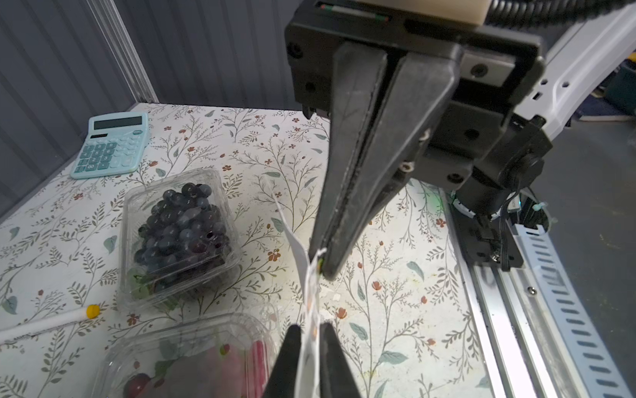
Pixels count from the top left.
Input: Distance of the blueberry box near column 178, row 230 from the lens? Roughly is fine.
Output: The blueberry box near column 178, row 230 appears at a camera distance of 319 mm.
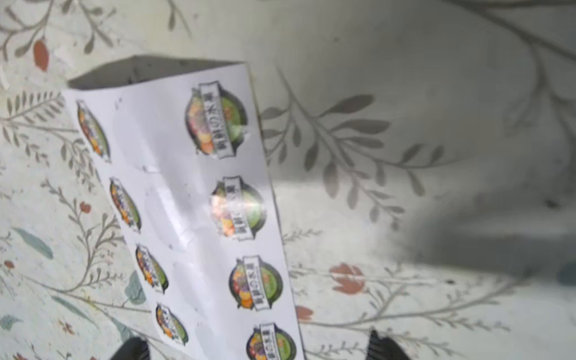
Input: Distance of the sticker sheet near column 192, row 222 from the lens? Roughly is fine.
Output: The sticker sheet near column 192, row 222 appears at a camera distance of 137 mm.
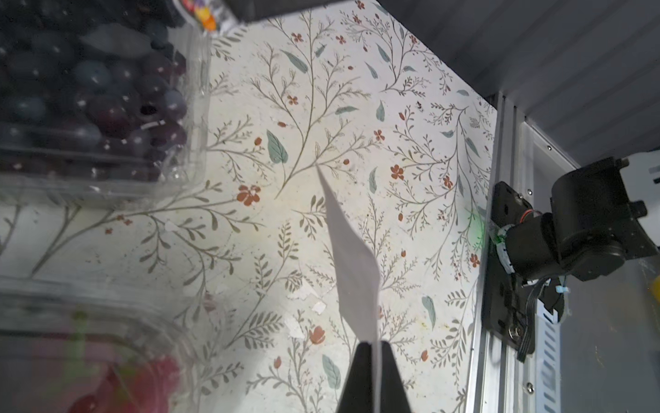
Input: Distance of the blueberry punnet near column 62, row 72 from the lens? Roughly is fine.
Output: The blueberry punnet near column 62, row 72 appears at a camera distance of 179 mm.
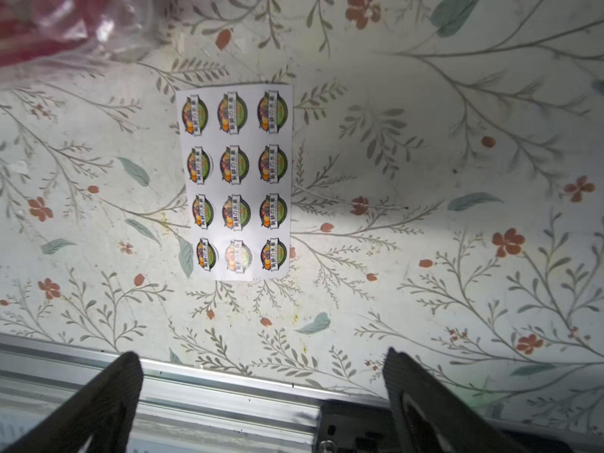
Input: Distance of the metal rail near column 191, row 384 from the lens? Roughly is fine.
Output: The metal rail near column 191, row 384 appears at a camera distance of 213 mm.
